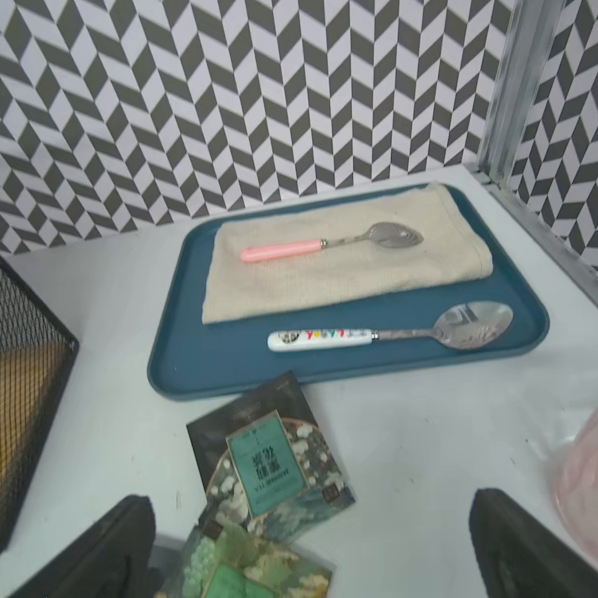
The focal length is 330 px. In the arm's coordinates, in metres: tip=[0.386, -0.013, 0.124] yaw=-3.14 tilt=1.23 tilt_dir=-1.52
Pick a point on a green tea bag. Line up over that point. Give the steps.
Green tea bag: at (252, 569)
Spot straight below the gripper: (318, 574)
Error right in the picture: about -0.034 m
Error up in the picture: about 0.001 m
Picture right, in the arm's axes = (cos(yaw), sin(yaw)) = (cos(-3.14), sin(-3.14)) = (-1.000, -0.002)
Picture up, in the arm's axes = (-sin(yaw), cos(yaw)) = (0.002, -1.000)
Move = error right * picture right + error up * picture up = -0.034 * (-1.000, -0.002) + 0.001 * (0.002, -1.000) = (0.034, -0.001) m
New position = tip + move = (0.386, -0.013) + (0.034, -0.001) = (0.420, -0.014) m
Distance to move = sqrt(0.034^2 + (-0.001)^2) = 0.034 m
Lined up to begin with (within 0.02 m)? 0.034 >= 0.02, so no
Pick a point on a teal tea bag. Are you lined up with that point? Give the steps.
Teal tea bag: at (268, 465)
Spot straight below the gripper: (318, 574)
Error right in the picture: about -0.027 m
Error up in the picture: about 0.052 m
Picture right, in the arm's axes = (cos(yaw), sin(yaw)) = (cos(-3.14), sin(-3.14)) = (-1.000, -0.002)
Picture up, in the arm's axes = (-sin(yaw), cos(yaw)) = (0.002, -1.000)
Move = error right * picture right + error up * picture up = -0.027 * (-1.000, -0.002) + 0.052 * (0.002, -1.000) = (0.027, -0.052) m
New position = tip + move = (0.386, -0.013) + (0.027, -0.052) = (0.413, -0.065) m
Distance to move = sqrt(0.027^2 + (-0.052)^2) = 0.059 m
Lined up (within 0.02 m)? 0.059 >= 0.02, so no
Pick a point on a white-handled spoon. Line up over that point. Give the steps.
White-handled spoon: at (320, 339)
Spot straight below the gripper: (318, 574)
Error right in the picture: about 0.012 m
Error up in the picture: about 0.145 m
Picture right, in the arm's axes = (cos(yaw), sin(yaw)) = (cos(-3.14), sin(-3.14)) = (-1.000, -0.002)
Picture up, in the arm's axes = (-sin(yaw), cos(yaw)) = (0.002, -1.000)
Move = error right * picture right + error up * picture up = 0.012 * (-1.000, -0.002) + 0.145 * (0.002, -1.000) = (-0.012, -0.145) m
New position = tip + move = (0.386, -0.013) + (-0.012, -0.145) = (0.374, -0.158) m
Distance to move = sqrt((-0.012)^2 + (-0.145)^2) = 0.145 m
Lined up to begin with (within 0.02 m)? 0.145 >= 0.02, so no
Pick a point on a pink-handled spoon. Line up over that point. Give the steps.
Pink-handled spoon: at (284, 252)
Spot straight below the gripper: (318, 574)
Error right in the picture: about -0.017 m
Error up in the picture: about 0.257 m
Picture right, in the arm's axes = (cos(yaw), sin(yaw)) = (cos(-3.14), sin(-3.14)) = (-1.000, -0.002)
Picture up, in the arm's axes = (-sin(yaw), cos(yaw)) = (0.002, -1.000)
Move = error right * picture right + error up * picture up = -0.017 * (-1.000, -0.002) + 0.257 * (0.002, -1.000) = (0.018, -0.257) m
New position = tip + move = (0.386, -0.013) + (0.018, -0.257) = (0.404, -0.270) m
Distance to move = sqrt(0.018^2 + (-0.257)^2) = 0.258 m
Lined up to begin with (within 0.02 m)? 0.258 >= 0.02, so no
